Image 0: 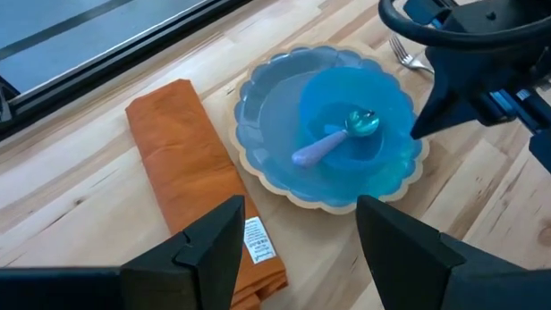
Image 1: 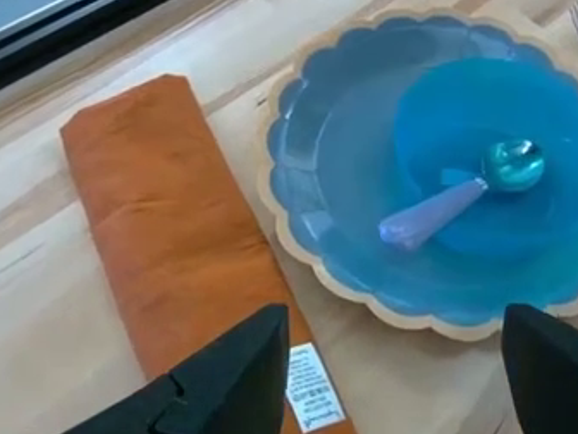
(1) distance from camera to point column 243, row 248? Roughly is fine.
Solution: 30 centimeters
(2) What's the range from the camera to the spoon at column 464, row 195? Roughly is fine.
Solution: 32 centimeters
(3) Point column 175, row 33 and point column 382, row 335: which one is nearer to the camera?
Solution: point column 382, row 335
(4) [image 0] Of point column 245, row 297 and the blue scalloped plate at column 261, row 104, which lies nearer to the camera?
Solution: point column 245, row 297
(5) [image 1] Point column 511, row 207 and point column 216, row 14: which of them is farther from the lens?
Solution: point column 216, row 14
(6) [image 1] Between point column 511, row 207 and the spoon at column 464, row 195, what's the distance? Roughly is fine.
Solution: 3 centimeters
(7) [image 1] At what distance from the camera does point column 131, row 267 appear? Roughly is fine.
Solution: 28 centimeters
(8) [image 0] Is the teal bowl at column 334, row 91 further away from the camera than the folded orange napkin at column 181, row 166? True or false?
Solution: true
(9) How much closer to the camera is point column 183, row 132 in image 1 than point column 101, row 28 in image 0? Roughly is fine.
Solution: 139 centimeters
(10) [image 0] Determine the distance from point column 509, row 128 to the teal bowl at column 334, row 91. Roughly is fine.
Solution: 23 centimeters
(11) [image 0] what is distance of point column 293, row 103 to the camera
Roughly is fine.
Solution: 35 centimeters
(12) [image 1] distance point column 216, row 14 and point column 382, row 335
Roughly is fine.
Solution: 25 centimeters
